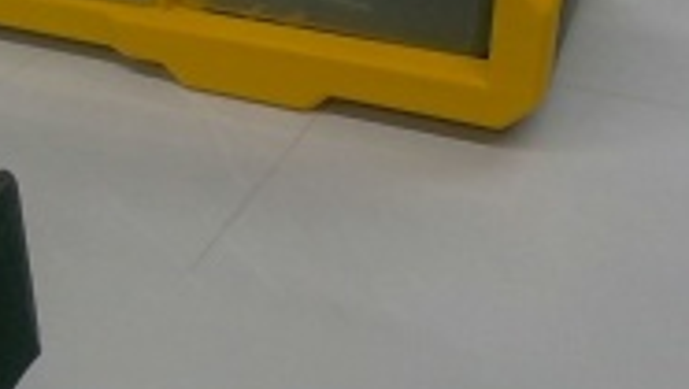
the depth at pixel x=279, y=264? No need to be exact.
0.22 m
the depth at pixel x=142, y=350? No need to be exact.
0.20 m
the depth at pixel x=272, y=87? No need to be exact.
0.28 m
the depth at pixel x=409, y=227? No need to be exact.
0.23 m
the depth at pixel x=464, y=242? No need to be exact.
0.23 m
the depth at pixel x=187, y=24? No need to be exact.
0.28 m
